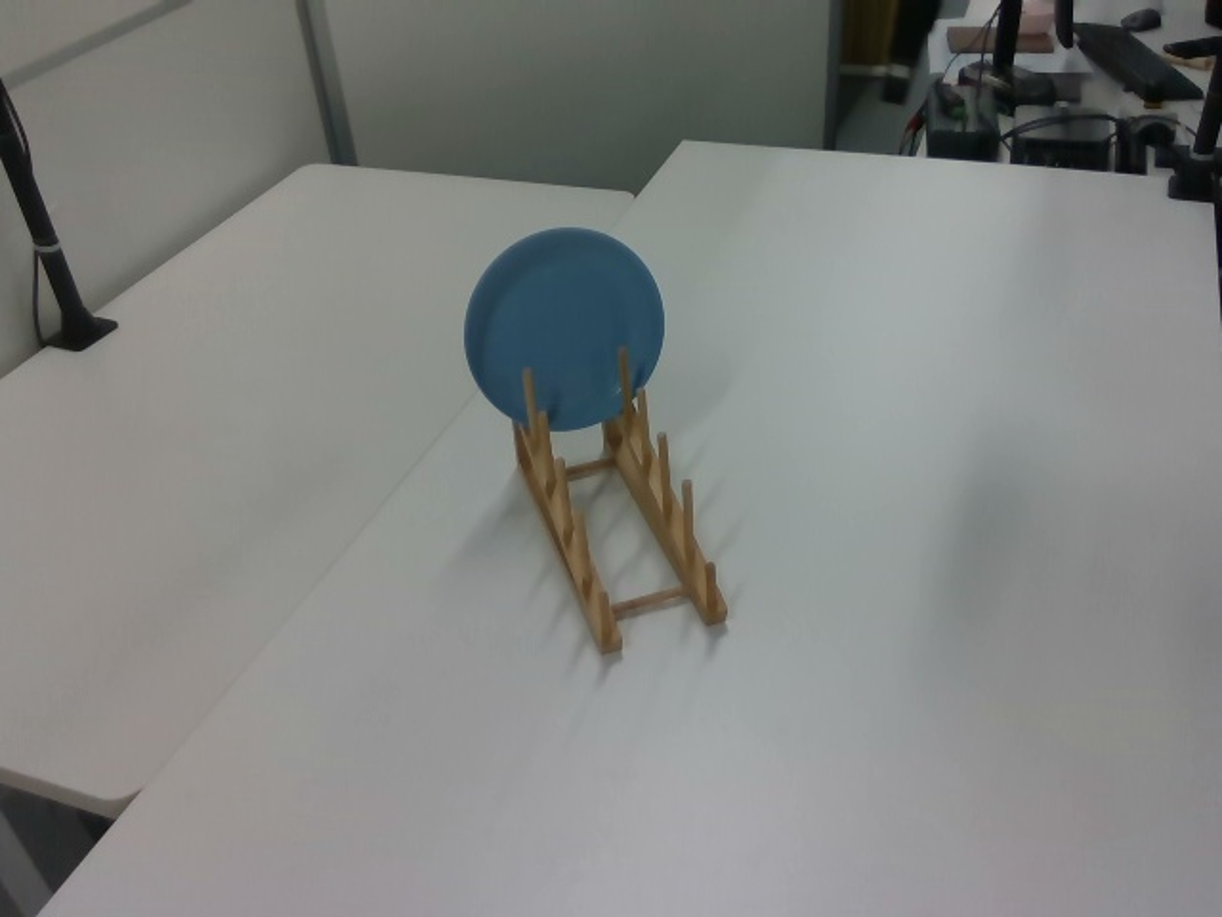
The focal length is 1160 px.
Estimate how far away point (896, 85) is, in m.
0.98
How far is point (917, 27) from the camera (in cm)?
93.2
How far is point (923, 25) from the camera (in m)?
0.93
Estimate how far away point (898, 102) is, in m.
0.99
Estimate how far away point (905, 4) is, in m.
0.93
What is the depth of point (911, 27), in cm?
93.3
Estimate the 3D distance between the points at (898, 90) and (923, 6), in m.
0.08
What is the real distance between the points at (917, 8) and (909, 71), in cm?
6.2
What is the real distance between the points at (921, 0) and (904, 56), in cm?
4.4
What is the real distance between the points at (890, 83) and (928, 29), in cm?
5.0
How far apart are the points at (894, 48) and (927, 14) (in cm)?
3.5
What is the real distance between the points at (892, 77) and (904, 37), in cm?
10.0
